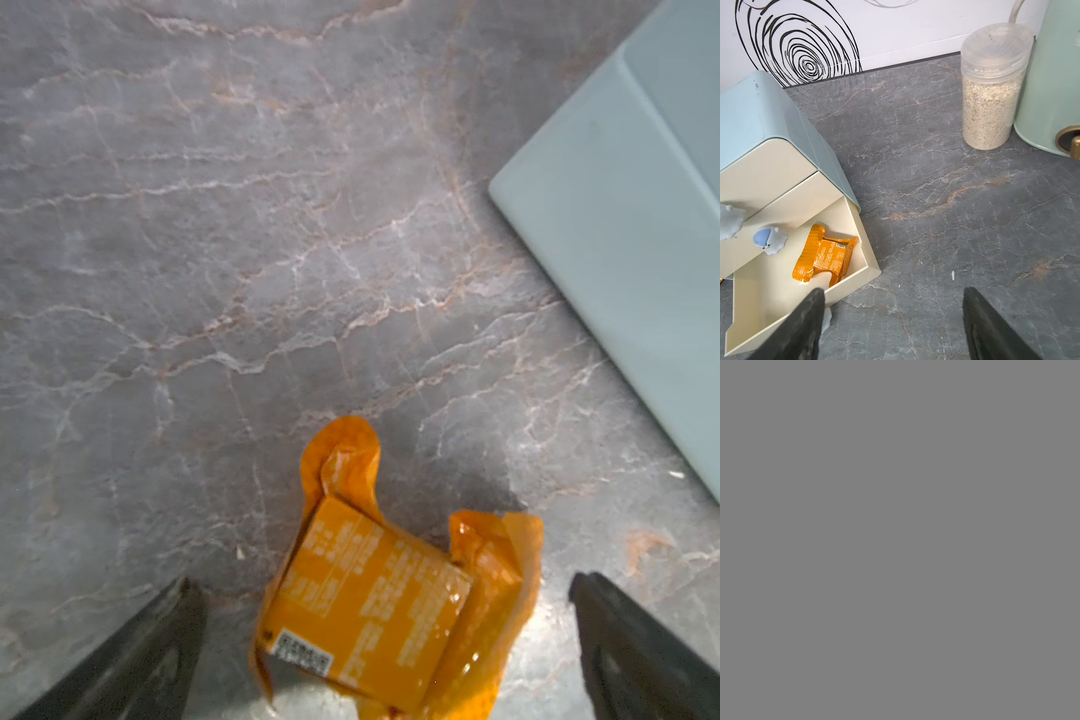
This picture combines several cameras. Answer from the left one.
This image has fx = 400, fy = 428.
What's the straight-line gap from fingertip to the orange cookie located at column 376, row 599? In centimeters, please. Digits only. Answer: 0.6
